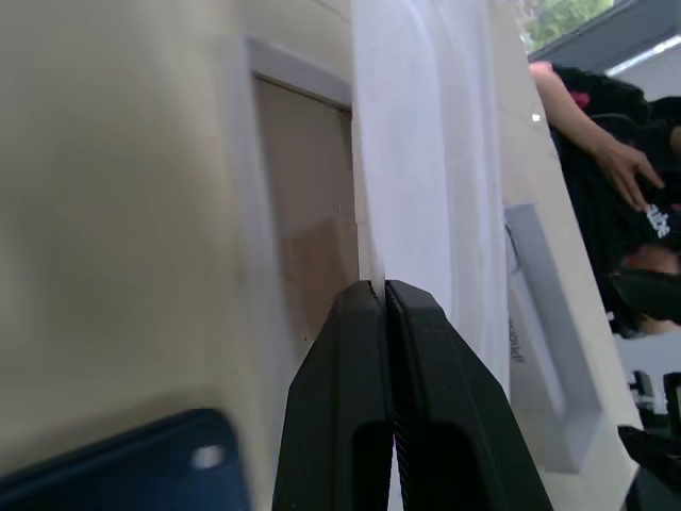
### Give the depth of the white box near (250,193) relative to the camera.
16.6 centimeters

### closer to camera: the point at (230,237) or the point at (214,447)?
The point at (214,447)

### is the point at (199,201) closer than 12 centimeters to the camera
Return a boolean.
False

